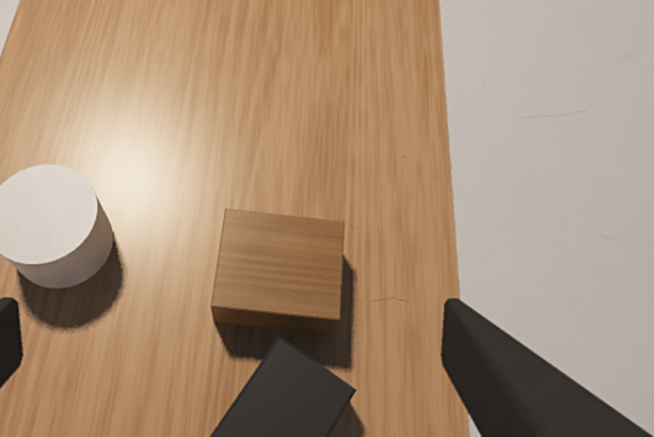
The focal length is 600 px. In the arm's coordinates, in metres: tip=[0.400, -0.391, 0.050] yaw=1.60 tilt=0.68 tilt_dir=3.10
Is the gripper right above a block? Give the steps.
Block: pixel (287, 398)
Going straight down, the gripper lands at: (237, 397)
Offset right in the picture ≈ 0.018 m
Offset up in the picture ≈ -0.004 m
Picture right, in the arm's axes = (cos(yaw), sin(yaw)) = (cos(1.60), sin(1.60)) = (-0.029, 1.000)
Picture up, in the arm's axes = (-sin(yaw), cos(yaw)) = (-1.000, -0.029)
Move = offset right · picture right + offset up · picture up = 0.018 · (-0.029, 1.000) + (-0.004) · (-1.000, -0.029) = (0.003, 0.018) m
Target = tip + move = (0.400, -0.391) + (0.003, 0.018) = (0.403, -0.373) m
Length of the move = √(0.003² + 0.018²) = 0.018 m
Lined up (within 0.02 m)? 0.018 < 0.02, so yes
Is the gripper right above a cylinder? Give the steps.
Cylinder: pixel (49, 225)
Going straight down, the gripper lands at: (237, 397)
Offset right in the picture ≈ -0.071 m
Offset up in the picture ≈ 0.056 m
Picture right, in the arm's axes = (cos(yaw), sin(yaw)) = (cos(1.60), sin(1.60)) = (-0.029, 1.000)
Picture up, in the arm's axes = (-sin(yaw), cos(yaw)) = (-1.000, -0.029)
Move = offset right · picture right + offset up · picture up = -0.071 · (-0.029, 1.000) + 0.056 · (-1.000, -0.029) = (-0.054, -0.073) m
Target = tip + move = (0.400, -0.391) + (-0.054, -0.073) = (0.346, -0.464) m
Length of the move = √((-0.054)² + (-0.073)²) = 0.091 m
Lined up (within 0.02 m)? 0.091 ≥ 0.02, so no
